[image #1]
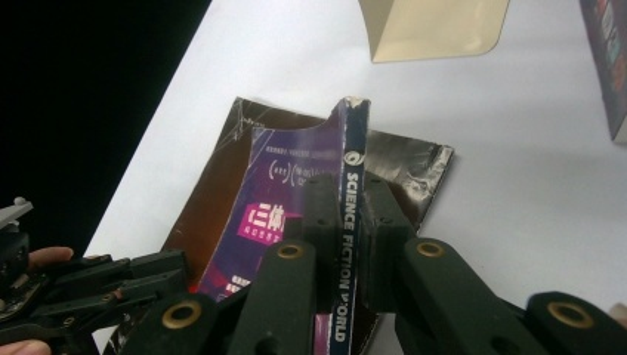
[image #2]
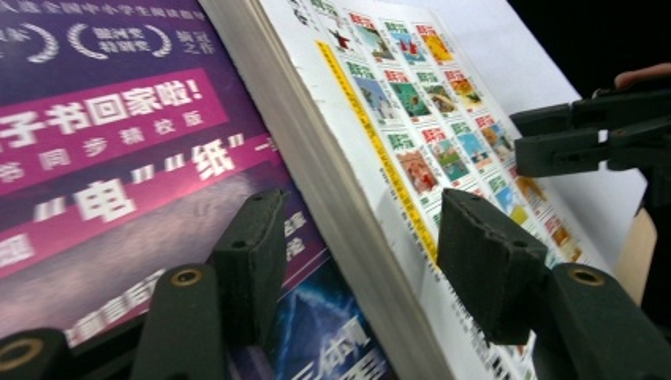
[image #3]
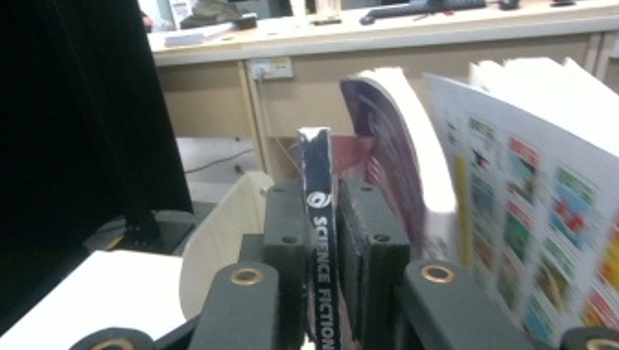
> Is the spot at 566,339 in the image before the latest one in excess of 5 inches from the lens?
No.
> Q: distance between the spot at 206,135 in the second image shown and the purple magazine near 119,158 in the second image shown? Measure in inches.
~1.0 inches.
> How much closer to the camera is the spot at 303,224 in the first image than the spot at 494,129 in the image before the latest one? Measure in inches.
5.5 inches.
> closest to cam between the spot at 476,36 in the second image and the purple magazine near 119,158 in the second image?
The purple magazine near 119,158 in the second image.
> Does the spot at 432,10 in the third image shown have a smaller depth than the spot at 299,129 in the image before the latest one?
No.
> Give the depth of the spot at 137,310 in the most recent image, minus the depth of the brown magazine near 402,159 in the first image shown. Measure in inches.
10.5 inches.
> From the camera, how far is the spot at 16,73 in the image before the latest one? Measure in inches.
~3.7 inches.
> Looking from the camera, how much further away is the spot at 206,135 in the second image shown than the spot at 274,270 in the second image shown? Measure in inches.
~1.3 inches.
